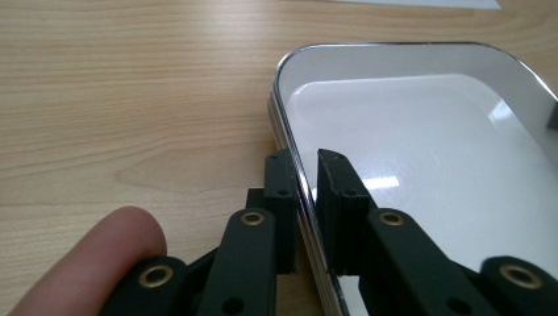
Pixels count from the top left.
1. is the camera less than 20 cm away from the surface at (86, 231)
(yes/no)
Yes
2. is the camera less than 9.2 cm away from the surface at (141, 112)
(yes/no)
No
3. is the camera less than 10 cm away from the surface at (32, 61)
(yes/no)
No
